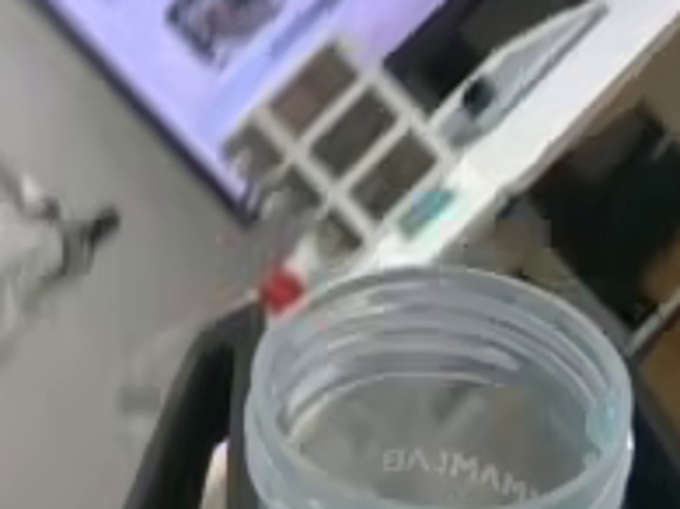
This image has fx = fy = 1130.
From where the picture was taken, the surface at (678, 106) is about 1.59 metres away.
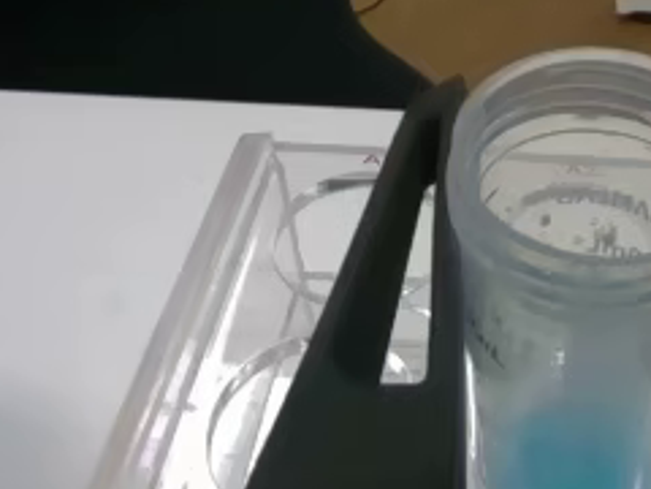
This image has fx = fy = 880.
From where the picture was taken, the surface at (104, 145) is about 0.28 metres away.
